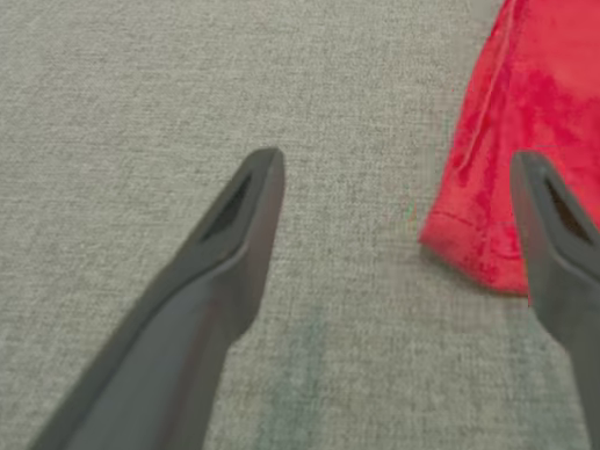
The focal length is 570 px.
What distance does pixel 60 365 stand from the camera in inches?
5.44

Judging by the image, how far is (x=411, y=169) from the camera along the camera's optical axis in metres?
0.159

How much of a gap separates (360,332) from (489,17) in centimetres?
13.9

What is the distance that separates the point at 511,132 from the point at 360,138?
45mm

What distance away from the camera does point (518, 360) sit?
0.124 m

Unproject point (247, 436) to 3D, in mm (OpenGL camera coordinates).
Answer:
(-10, -42, -123)

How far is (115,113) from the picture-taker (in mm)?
191

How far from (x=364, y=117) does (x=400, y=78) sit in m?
0.023

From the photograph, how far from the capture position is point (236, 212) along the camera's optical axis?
0.313ft

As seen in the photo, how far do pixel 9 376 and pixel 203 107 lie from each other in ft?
0.300

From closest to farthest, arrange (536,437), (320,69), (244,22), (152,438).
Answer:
(152,438) < (536,437) < (320,69) < (244,22)

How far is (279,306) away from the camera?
0.139m

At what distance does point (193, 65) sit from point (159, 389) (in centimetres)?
15.5

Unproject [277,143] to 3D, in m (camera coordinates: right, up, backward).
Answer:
(-0.006, 0.025, -0.172)

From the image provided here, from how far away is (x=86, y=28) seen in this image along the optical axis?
0.230 m

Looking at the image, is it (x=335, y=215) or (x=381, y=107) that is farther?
(x=381, y=107)

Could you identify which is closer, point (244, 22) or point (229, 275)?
point (229, 275)

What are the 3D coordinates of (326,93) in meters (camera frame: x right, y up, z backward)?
(0.009, 0.043, -0.185)

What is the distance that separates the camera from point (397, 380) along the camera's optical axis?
0.125 m

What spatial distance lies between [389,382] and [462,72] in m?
0.110

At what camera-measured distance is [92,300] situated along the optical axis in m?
0.147

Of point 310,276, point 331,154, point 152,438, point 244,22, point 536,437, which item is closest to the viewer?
point 152,438

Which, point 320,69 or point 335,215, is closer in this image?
point 335,215
